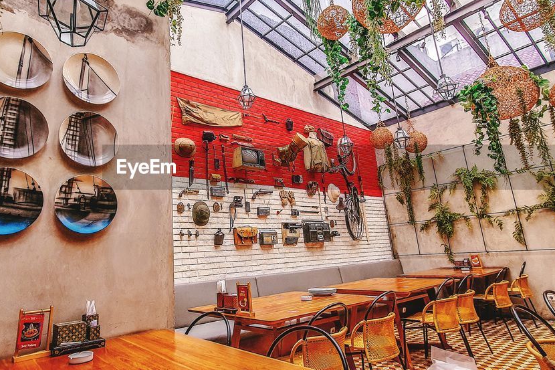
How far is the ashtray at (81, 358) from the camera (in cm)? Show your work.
Edges: (68, 359), (93, 355)
Physical size ≈ 12.2 cm
Size in pixels = √((93 − 68)² + (359 − 355)²) = 25 px
Focal length ≈ 330 px
Distance = focal length × physical size ÷ size in pixels = 330 × 12.2 ÷ 25 = 161.0 cm
